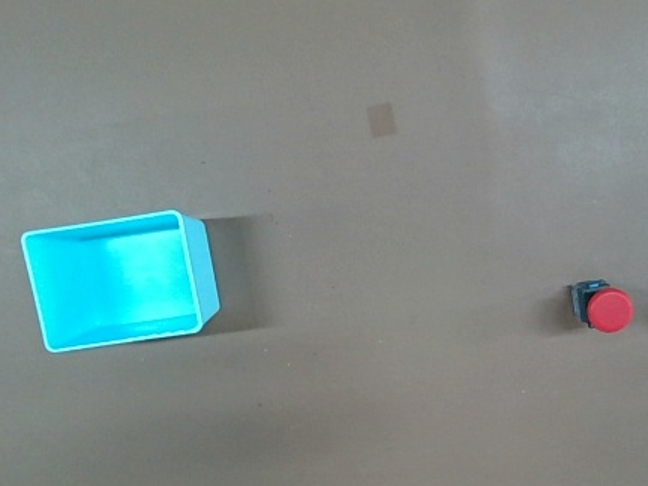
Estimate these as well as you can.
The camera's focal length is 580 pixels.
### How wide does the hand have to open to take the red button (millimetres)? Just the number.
38

